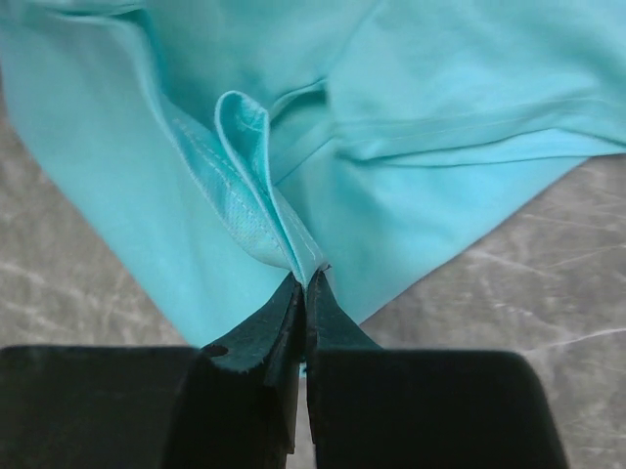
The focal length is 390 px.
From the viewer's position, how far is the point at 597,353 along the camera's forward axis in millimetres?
214

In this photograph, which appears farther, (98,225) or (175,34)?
(98,225)

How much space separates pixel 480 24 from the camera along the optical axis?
7.14 inches

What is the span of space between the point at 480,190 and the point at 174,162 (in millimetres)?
174

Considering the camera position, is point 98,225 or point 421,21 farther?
point 98,225

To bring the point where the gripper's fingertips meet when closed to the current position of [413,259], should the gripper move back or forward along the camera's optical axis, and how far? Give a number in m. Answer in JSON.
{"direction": "forward", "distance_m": 0.066}

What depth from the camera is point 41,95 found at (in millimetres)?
236

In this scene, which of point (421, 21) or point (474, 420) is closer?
point (474, 420)

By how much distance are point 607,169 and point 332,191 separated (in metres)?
0.146

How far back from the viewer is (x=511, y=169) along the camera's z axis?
0.665ft

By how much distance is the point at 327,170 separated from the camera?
0.702 ft

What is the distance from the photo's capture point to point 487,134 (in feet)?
0.641

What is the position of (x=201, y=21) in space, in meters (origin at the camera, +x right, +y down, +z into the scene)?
(-0.065, -0.115, 0.207)

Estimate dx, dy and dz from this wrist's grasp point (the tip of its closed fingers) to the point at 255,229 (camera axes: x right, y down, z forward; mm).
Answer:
(-20, -20, 4)

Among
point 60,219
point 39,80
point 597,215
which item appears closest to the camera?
point 597,215

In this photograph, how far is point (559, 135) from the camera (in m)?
0.198

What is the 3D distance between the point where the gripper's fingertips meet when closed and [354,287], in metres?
0.075

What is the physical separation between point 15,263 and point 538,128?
0.347 m

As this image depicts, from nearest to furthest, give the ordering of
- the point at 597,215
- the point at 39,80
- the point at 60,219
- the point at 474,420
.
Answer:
the point at 474,420
the point at 597,215
the point at 39,80
the point at 60,219

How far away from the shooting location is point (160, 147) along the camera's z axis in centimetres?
22.6

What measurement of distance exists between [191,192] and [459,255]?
160 millimetres

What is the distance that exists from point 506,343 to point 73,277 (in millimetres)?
284

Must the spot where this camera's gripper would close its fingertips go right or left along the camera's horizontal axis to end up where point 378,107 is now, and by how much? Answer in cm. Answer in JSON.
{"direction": "right", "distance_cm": 3.4}

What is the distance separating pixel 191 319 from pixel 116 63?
0.513ft

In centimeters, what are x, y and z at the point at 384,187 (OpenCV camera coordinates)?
(3.5, -2.5, 21.0)

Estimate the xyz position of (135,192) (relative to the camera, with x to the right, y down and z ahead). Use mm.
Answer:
(-115, -24, 237)

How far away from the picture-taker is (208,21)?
207mm
